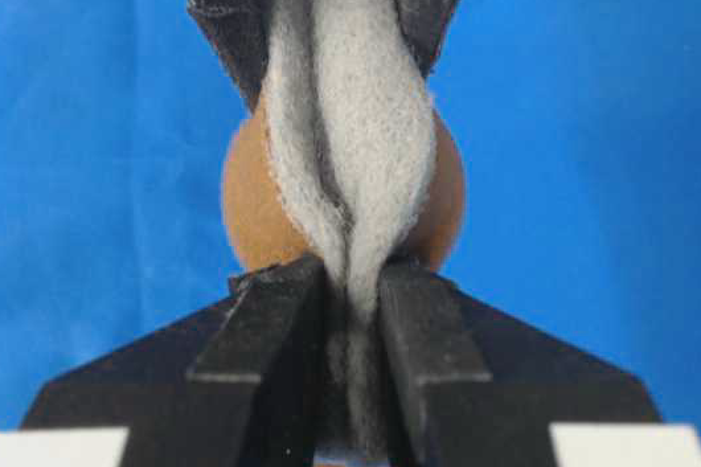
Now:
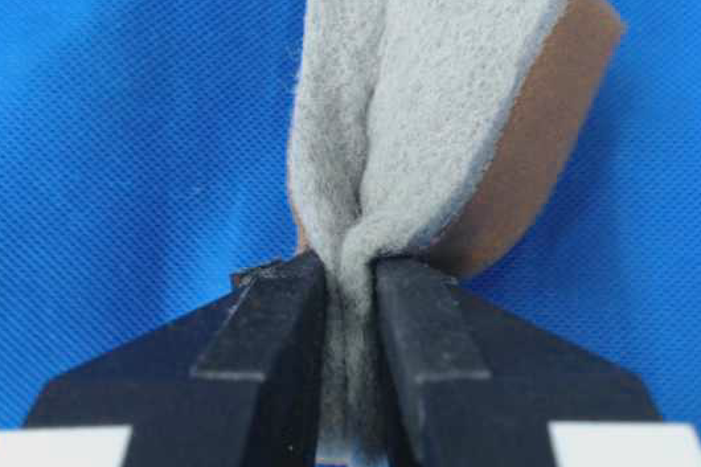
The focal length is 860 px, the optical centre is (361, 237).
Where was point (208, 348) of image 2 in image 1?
on the gripper
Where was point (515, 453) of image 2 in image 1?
on the gripper
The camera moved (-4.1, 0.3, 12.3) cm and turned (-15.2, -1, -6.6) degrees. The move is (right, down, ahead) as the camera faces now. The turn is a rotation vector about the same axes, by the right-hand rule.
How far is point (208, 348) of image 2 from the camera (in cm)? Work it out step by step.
In image 1: it moves with the camera, so can't triangulate
Estimated depth ≈ 9.2 cm
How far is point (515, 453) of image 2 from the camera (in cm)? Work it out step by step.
In image 1: it moves with the camera, so can't triangulate
Estimated depth ≈ 7.1 cm
